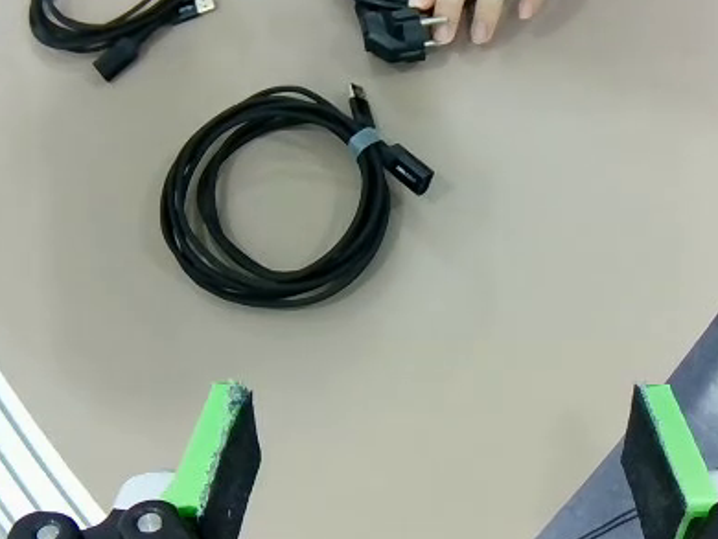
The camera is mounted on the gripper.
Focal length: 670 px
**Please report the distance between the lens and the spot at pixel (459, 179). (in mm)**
It's roughly 399 millimetres from the lens.

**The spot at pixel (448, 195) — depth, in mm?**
The camera is 397 millimetres from the spot at pixel (448, 195).

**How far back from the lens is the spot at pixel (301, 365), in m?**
Maybe 0.374 metres.

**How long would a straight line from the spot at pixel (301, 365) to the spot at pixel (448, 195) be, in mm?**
My estimate is 133 millimetres.

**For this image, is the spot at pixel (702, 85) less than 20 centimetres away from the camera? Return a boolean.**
false

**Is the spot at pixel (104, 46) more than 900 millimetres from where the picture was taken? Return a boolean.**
false

